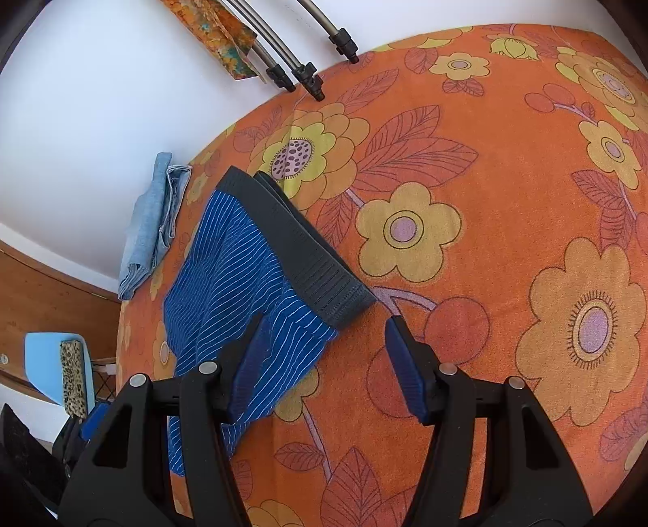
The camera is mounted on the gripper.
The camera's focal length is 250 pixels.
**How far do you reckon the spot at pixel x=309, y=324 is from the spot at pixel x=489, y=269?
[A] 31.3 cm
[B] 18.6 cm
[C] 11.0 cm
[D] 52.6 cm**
C

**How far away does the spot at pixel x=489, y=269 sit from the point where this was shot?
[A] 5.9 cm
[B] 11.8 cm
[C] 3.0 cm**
B

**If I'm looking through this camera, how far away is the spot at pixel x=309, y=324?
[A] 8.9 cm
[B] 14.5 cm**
B

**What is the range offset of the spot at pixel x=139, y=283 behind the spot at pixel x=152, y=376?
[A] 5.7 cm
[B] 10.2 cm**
B

